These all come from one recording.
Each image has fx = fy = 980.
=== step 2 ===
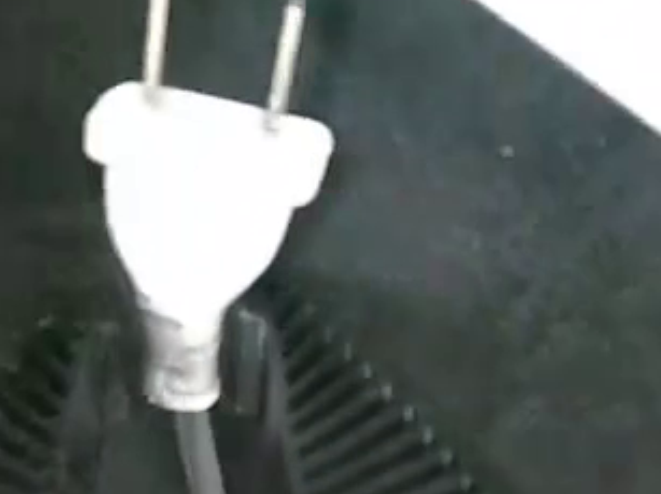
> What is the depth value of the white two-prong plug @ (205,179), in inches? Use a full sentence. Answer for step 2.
The distance between the camera and the white two-prong plug @ (205,179) comes out to 4.0 inches.
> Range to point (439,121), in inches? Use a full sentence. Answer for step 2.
Point (439,121) has a depth from the camera of 4.2 inches.
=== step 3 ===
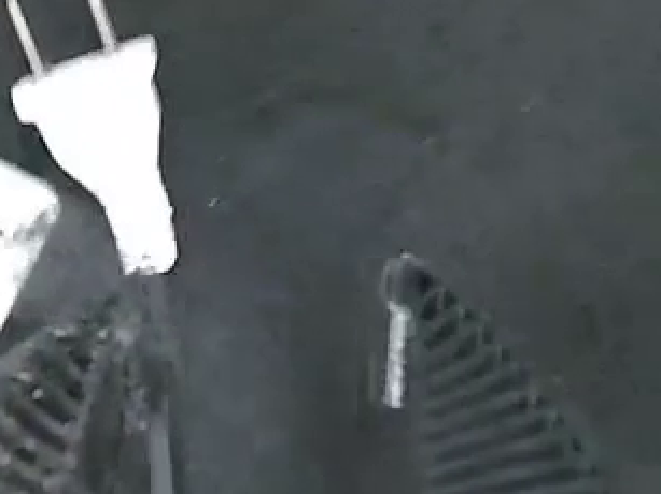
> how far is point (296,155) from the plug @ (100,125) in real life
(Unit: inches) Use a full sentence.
The distance separating the plug @ (100,125) and point (296,155) is roughly 1.4 inches.
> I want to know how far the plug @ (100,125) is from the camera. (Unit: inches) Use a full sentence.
The estimated depth of the plug @ (100,125) from the camera is 6.6 inches.
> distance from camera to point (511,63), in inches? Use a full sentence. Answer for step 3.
Point (511,63) is at a depth of 7.4 inches.
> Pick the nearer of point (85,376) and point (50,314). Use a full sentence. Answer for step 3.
Of point (85,376) and point (50,314), the shallower in depth is point (85,376).
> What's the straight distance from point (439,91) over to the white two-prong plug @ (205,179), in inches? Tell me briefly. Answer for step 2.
Straight-line distance, point (439,91) to the white two-prong plug @ (205,179): 1.0 inches.
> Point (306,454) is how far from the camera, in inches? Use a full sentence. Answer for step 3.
The estimated depth of point (306,454) from the camera is 7.3 inches.
